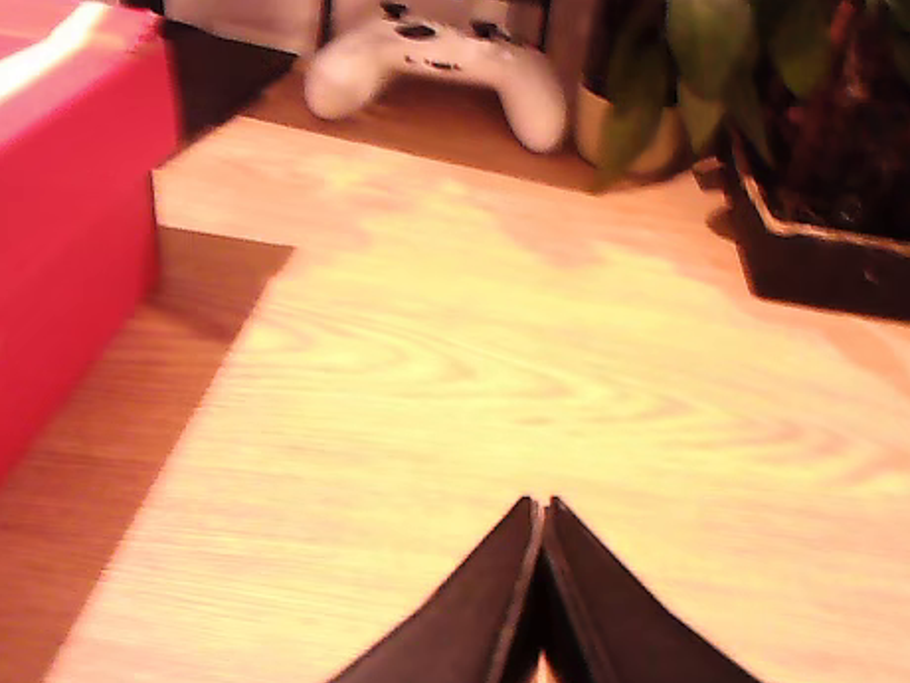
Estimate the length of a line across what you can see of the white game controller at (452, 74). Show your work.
Physical size ≈ 15.1 cm
Edges: (316, 54), (563, 92)
Size in the image = √((563 - 316)² + (92 - 54)²) = 250 px
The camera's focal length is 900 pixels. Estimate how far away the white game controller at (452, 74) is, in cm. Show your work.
Distance from the camera = focal length · physical size / size in the image = 900 · 15.1 / 250 = 54.4 cm
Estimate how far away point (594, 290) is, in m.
0.431
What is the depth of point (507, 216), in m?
0.482
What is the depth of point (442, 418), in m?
0.341
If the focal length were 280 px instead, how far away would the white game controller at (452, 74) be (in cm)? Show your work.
Distance from the camera = focal length · physical size / size in the image = 280 · 15.1 / 250 = 16.9 cm
